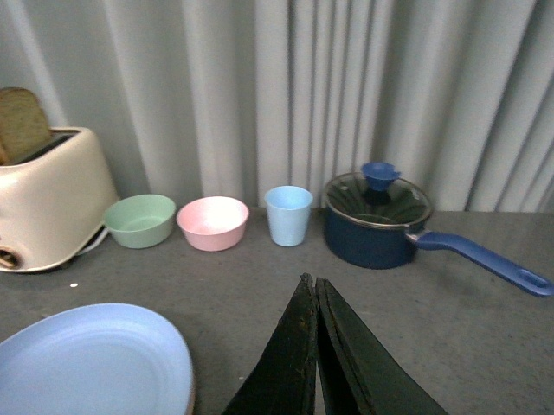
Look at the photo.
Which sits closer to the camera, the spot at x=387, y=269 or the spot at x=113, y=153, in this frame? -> the spot at x=387, y=269
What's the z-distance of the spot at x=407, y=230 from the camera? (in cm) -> 49.8 cm
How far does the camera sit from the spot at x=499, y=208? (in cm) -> 70.4 cm
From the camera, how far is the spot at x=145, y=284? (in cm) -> 50.7 cm
